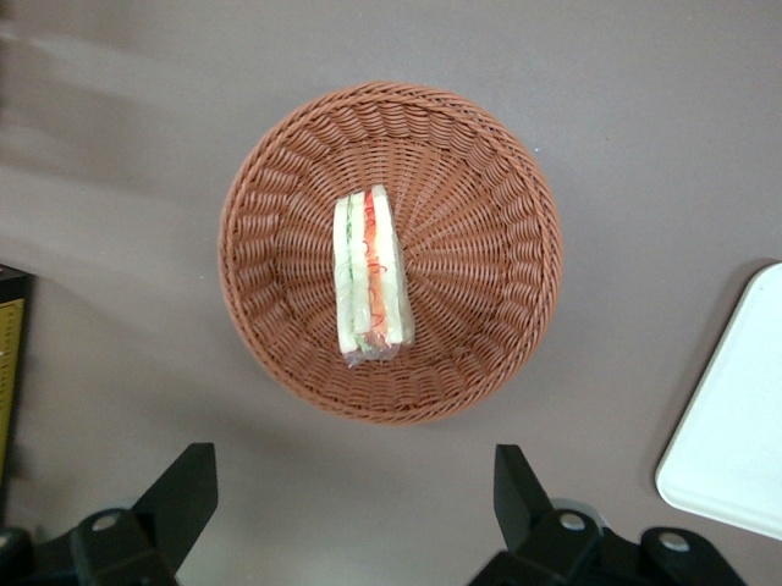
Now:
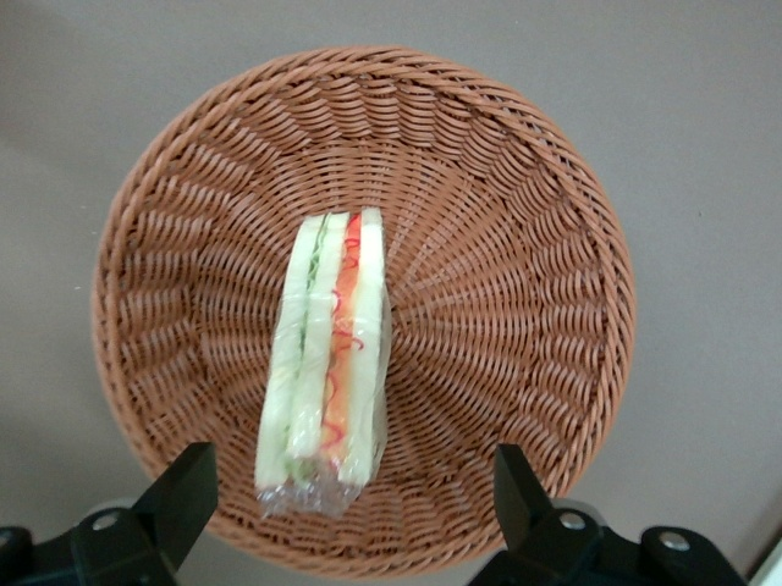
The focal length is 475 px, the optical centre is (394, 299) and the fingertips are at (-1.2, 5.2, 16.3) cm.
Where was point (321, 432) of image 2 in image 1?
[372, 319]
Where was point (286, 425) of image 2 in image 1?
[351, 319]
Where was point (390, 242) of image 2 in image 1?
[394, 204]
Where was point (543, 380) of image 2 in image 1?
[515, 276]
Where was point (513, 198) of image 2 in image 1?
[470, 158]
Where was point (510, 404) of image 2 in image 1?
[497, 297]
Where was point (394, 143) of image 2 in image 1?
[384, 138]
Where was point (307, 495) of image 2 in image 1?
[370, 353]
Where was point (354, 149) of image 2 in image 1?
[359, 148]
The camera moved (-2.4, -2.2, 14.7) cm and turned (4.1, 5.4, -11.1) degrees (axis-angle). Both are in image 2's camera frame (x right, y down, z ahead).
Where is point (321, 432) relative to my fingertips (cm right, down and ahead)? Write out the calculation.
In image 1: (372, 319)
Lens distortion: small
Corrected for the turn = (372, 319) rotated by (-4.1, -5.4, 11.1) degrees = (320, 344)
Parallax in y = 344 - 432 = -88 px
Pixels from centre = 344 - 299 = 45 px
Depth = (focal length * move down - pixels from centre * move ahead) / parallax = (475 * (-2.2) - 45 * 14.7) / (-88) = (-1045 - 661.5) / (-88) = -1706.5 / (-88) = 19.4 cm
Right of the camera = (x - centre x) * depth / focal length = (321 - 394) * 19.4 / 475 = -3.0 cm
Down from the camera = (y - centre y) * depth / focal length = (432 - 299) * 19.4 / 475 = 5.4 cm
From the fingertips = (right, down, depth) - fingertips = (-3.0, 5.4, 19.4) - (-1.2, 5.2, 16.3) = (-1.8, 0.2, 3.1) cm
Between the fingers? no
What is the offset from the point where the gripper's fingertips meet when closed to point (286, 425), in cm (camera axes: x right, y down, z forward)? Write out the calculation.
In image 1: (351, 319)
Lens distortion: small
Corrected for the turn = (351, 319) rotated by (-4.1, -5.4, 11.1) degrees = (299, 340)
Parallax in y = 340 - 425 = -85 px
Pixels from centre = 340 - 299 = 41 px
Depth = (focal length * move down - pixels from centre * move ahead) / parallax = (475 * (-2.2) - 41 * 14.7) / (-85) = (-1045 - 602.7) / (-85) = -1647.7 / (-85) = 19.4 cm
Right of the camera = (x - centre x) * depth / focal length = (286 - 394) * 19.4 / 475 = -4.4 cm
Down from the camera = (y - centre y) * depth / focal length = (425 - 299) * 19.4 / 475 = 5.1 cm
From the fingertips = (right, down, depth) - fingertips = (-4.4, 5.1, 19.4) - (-1.2, 5.2, 16.3) = (-3.2, -0.1, 3.1) cm
Between the fingers? no
